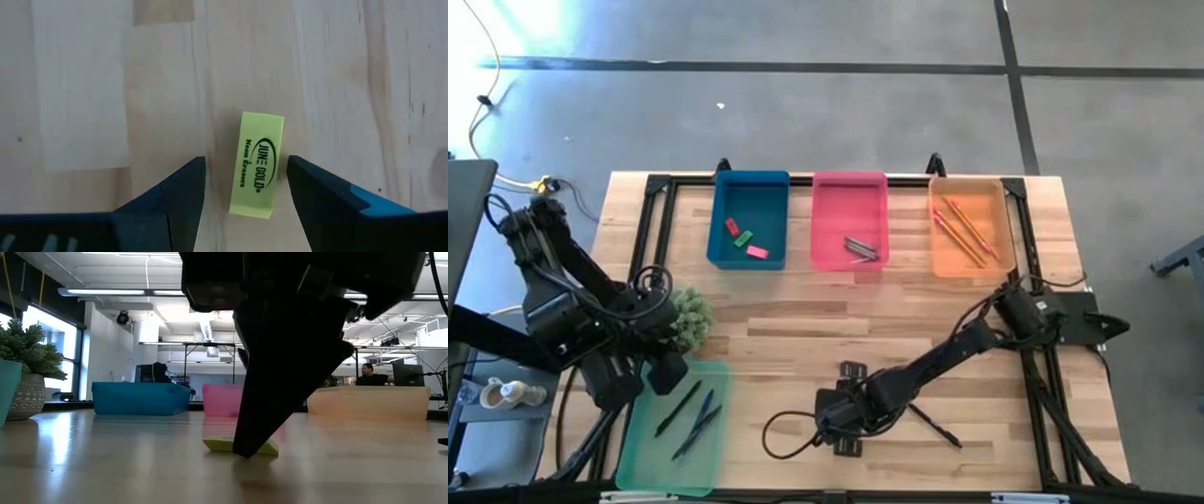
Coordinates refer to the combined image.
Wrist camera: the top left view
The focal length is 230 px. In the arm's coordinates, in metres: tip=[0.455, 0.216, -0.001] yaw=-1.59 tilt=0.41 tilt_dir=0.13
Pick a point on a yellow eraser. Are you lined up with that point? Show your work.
Yellow eraser: pixel (257, 163)
Where the gripper would land: (250, 165)
Gap right in the picture ≈ 0.002 m
Gap up in the picture ≈ 0.002 m
Picture right, in the arm's axes = (cos(yaw), sin(yaw)) = (cos(-1.59), sin(-1.59)) = (-0.019, -1.000)
Picture up, in the arm's axes = (-sin(yaw), cos(yaw)) = (1.000, -0.019)
Move = gap right × picture right + gap up × picture up = 0.002 × (-0.019, -1.000) + 0.002 × (1.000, -0.019) = (0.002, -0.002) m
Goal = tip + move = (0.455, 0.216) + (0.002, -0.002) = (0.457, 0.214) m
Length of the move = √(0.002² + (-0.002)²) = 0.003 m
Lined up (within 0.02 m)? 0.003 < 0.02, so yes
